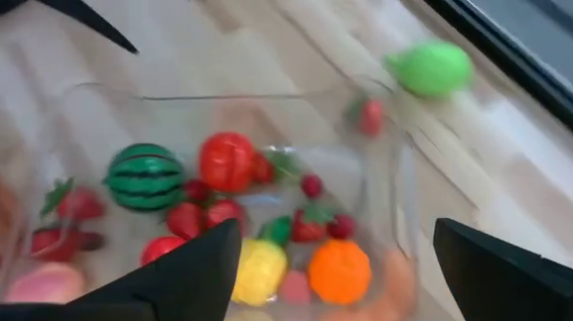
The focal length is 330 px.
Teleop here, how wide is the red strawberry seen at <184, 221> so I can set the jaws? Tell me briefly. Roughly 0.03 m.
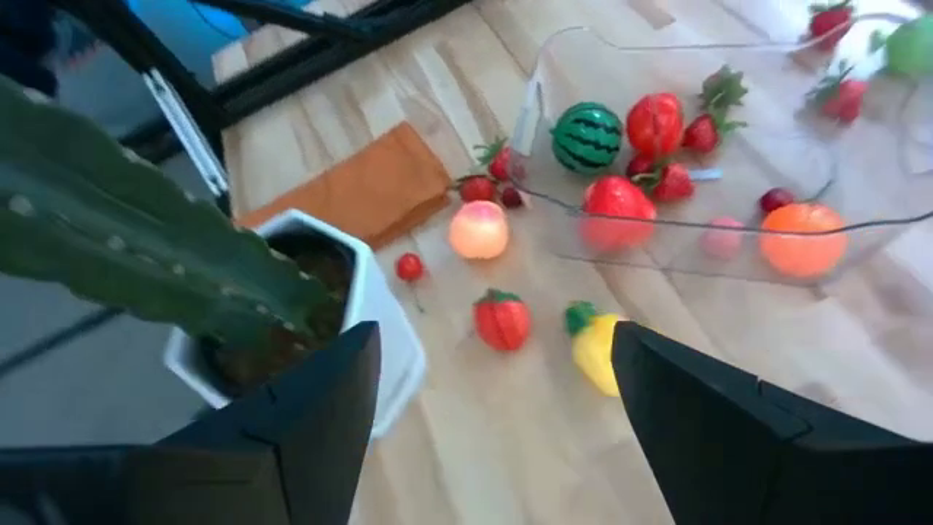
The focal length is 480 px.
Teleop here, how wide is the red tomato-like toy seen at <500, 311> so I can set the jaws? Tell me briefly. Roughly 0.04 m.
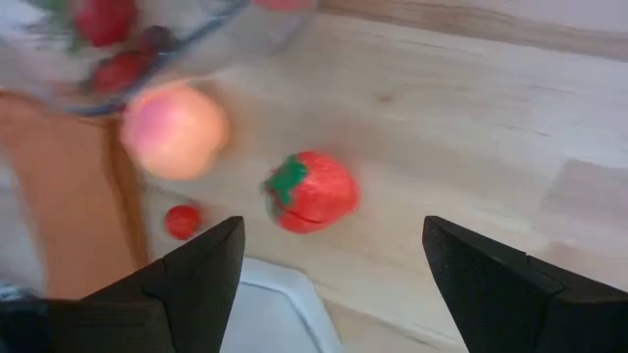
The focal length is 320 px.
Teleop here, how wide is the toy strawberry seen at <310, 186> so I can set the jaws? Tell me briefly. Roughly 0.04 m.
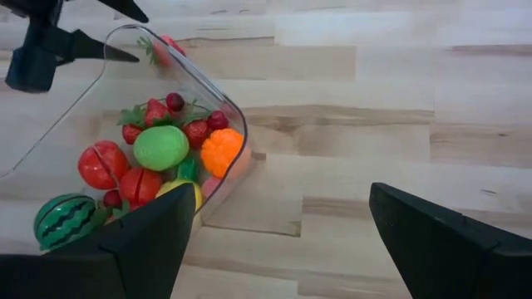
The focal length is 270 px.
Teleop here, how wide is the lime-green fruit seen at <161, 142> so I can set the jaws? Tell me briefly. Roughly 0.06 m.
